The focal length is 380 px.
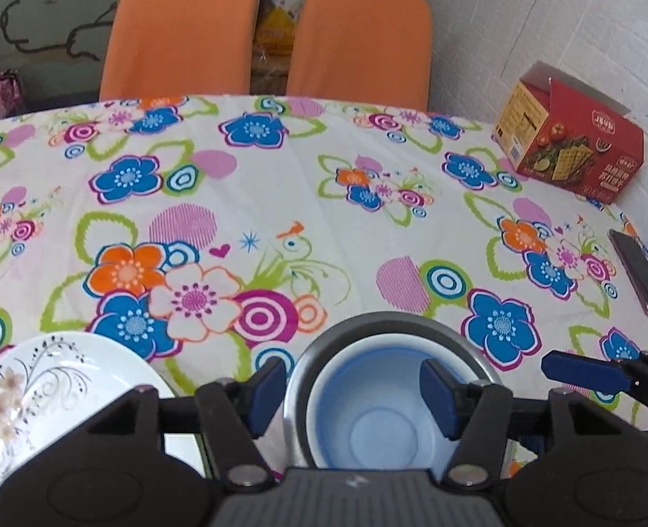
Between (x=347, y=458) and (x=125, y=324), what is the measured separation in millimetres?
185

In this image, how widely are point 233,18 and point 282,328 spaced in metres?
0.77

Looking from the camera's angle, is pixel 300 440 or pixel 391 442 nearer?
pixel 300 440

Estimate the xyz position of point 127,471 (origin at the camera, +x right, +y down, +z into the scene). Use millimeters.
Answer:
(-38, 38, 55)

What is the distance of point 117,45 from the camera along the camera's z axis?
0.68m

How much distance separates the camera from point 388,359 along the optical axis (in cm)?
23.0

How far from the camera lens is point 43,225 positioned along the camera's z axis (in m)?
0.29

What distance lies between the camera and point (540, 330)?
0.32 meters

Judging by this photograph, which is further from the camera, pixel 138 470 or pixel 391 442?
pixel 391 442

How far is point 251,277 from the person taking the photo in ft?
0.98

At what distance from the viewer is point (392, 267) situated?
33.3 centimetres

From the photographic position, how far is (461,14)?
91.8 cm

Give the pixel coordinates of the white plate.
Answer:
(46, 393)

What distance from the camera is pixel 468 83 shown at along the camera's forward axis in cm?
94.0

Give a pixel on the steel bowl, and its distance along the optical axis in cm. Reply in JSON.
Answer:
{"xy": [389, 327], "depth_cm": 23.9}

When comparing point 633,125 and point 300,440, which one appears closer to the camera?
point 300,440

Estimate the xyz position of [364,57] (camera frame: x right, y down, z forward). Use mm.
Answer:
(90, -523, 849)

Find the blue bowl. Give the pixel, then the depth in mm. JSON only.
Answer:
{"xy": [374, 418], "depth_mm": 237}

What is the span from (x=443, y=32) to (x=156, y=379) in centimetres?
127.7

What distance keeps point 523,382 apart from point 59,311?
0.39m
